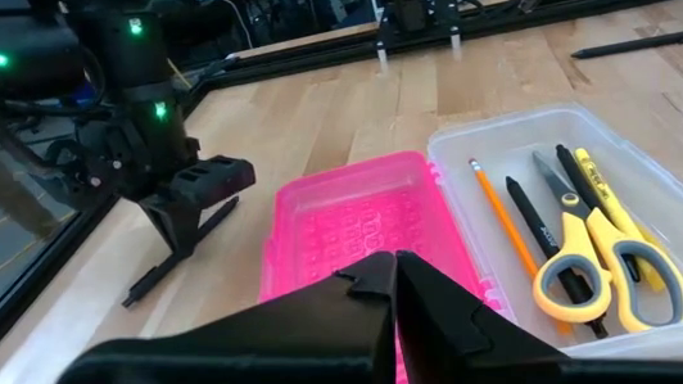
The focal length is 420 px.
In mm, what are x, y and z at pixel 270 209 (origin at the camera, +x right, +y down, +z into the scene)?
(-69, 18, 405)

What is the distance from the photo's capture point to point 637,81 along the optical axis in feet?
1.342

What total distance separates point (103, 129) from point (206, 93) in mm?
443

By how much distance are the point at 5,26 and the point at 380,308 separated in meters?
0.294

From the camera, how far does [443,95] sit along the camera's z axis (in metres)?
0.491

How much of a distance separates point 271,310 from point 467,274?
0.225 meters

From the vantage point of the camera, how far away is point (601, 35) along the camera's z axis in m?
0.504

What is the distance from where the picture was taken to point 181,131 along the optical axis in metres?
0.328

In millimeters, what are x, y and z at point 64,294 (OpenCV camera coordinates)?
(-258, 96, 384)

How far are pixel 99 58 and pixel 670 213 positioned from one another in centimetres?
39.7

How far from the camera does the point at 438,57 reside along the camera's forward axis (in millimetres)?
580

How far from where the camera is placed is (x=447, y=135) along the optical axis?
358mm

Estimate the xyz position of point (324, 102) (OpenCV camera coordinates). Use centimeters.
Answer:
(-2.3, -12.1, 56.5)

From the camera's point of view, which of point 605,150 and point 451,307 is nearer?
point 451,307

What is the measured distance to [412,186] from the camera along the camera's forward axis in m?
0.367

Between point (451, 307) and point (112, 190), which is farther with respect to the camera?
point (112, 190)

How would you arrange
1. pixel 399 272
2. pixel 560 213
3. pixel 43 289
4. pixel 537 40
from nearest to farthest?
pixel 399 272 < pixel 560 213 < pixel 43 289 < pixel 537 40

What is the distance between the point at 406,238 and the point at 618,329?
0.149 m

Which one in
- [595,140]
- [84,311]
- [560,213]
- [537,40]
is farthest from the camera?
[537,40]

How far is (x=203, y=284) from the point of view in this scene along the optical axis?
347 millimetres

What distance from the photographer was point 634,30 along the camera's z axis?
0.490m

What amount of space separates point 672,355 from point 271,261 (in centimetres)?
23.9

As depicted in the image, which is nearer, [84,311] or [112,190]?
[112,190]
